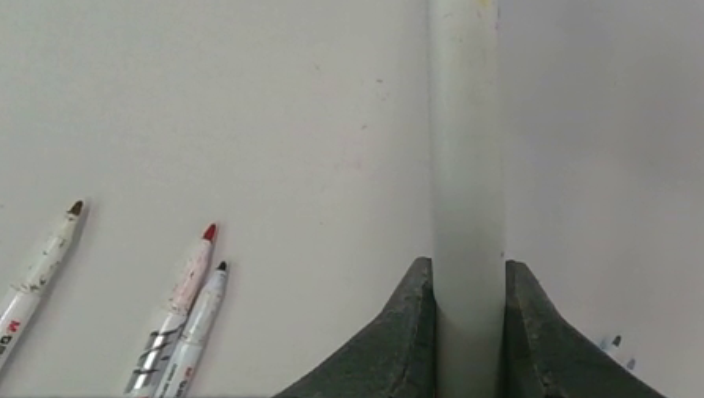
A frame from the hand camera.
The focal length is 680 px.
The picture puts the point at [147, 143] at a depth of 269 millimeters.
The vector from the point at [199, 339] to the point at [122, 348] has a length of 27 millimeters.
As far as I can tell, the point at [655, 216] is 400 millimeters from the camera.
